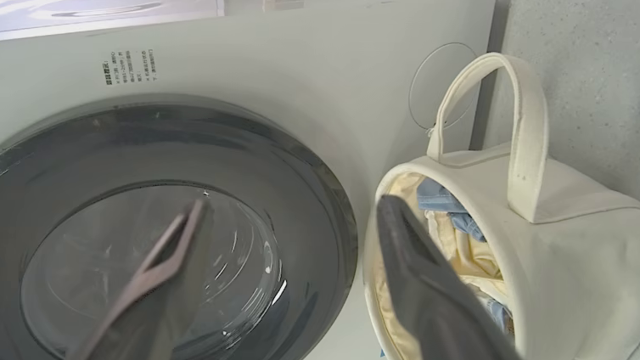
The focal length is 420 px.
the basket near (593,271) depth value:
37.2 centimeters
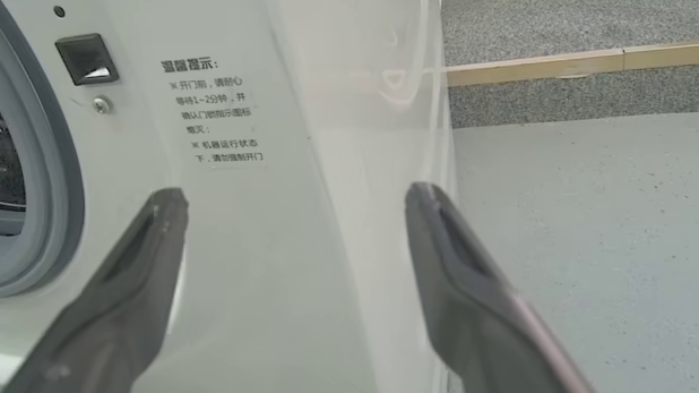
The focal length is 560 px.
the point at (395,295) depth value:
34.4 centimeters
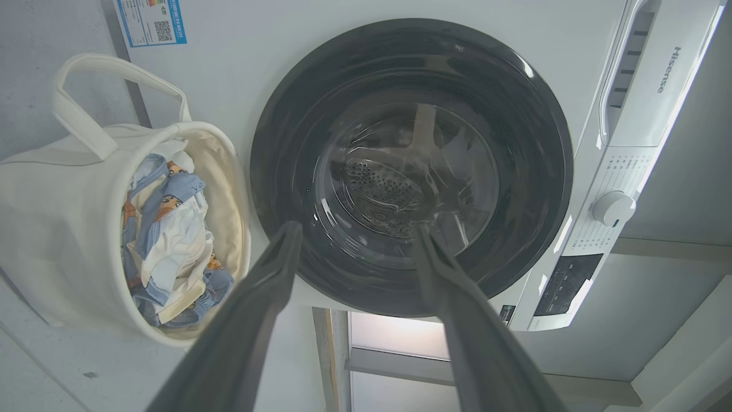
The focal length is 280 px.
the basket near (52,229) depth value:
26.6 centimeters
